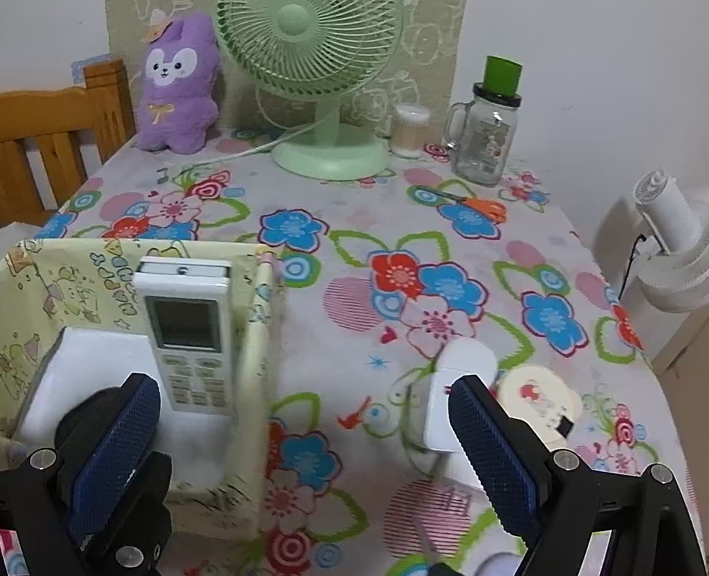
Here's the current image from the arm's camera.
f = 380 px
3D distance between the spot at x=529, y=331 and the spot at x=257, y=14	16.5in
depth to the spot at x=579, y=42	19.3in
the spot at x=25, y=113 minus the spot at x=590, y=457 depth	9.4in
which farther the spot at x=257, y=14 vs the spot at x=352, y=464	The spot at x=257, y=14
depth at the spot at x=47, y=306	8.9in
the spot at x=529, y=331 z distance from camera	13.2in
direct distance the spot at x=25, y=113–the spot at x=47, y=306	23.2in
the spot at x=590, y=457 distance from the spot at x=352, y=464	7.6in
